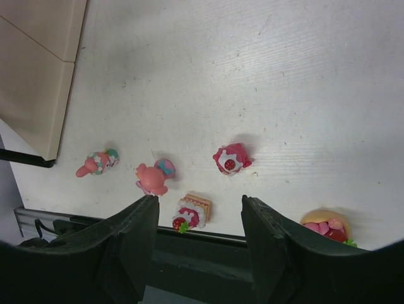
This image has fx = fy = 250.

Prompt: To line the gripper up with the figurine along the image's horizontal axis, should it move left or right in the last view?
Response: left

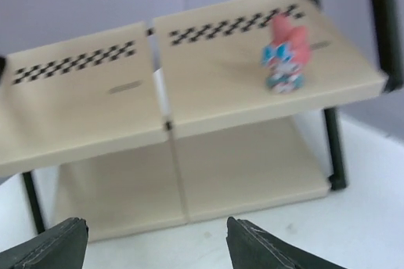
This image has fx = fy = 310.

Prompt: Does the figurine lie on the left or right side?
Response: right

